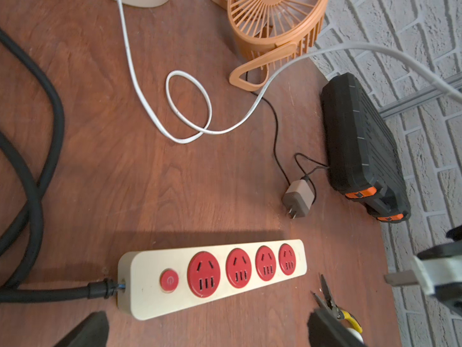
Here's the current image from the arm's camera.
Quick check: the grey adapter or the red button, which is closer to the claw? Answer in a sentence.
Closest is the red button.
